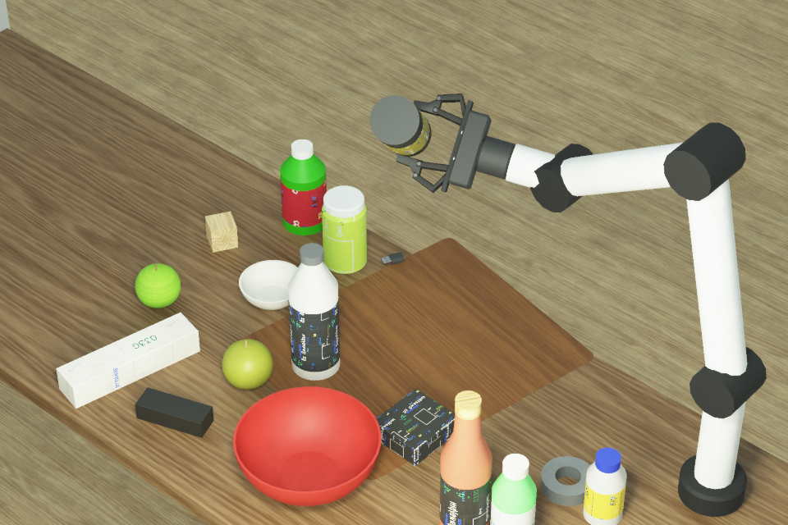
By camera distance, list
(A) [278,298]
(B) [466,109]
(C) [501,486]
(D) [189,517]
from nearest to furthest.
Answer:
(C) [501,486]
(B) [466,109]
(A) [278,298]
(D) [189,517]

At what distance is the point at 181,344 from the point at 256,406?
189mm

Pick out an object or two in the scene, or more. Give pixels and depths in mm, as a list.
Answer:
- bottle [400,125]: 2355 mm

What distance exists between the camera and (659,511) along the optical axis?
2.403 metres

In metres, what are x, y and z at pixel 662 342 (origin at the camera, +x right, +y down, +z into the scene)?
(0.533, 0.159, 3.926)

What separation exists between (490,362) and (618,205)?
170.9cm

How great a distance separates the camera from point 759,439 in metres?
3.723

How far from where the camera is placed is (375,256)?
276.7 cm

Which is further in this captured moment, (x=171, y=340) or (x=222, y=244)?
(x=222, y=244)

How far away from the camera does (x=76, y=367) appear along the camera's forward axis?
2.542 metres

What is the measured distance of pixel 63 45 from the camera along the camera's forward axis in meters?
4.718

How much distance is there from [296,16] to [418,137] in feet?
8.128

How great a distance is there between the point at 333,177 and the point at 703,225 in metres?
2.222

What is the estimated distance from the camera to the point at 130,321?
2.665 metres

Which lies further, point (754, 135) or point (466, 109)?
point (754, 135)

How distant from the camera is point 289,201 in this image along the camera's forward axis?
2.770 meters

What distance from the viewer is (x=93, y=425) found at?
2.516 m

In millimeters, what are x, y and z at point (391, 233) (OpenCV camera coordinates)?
(-4, -62, 4184)
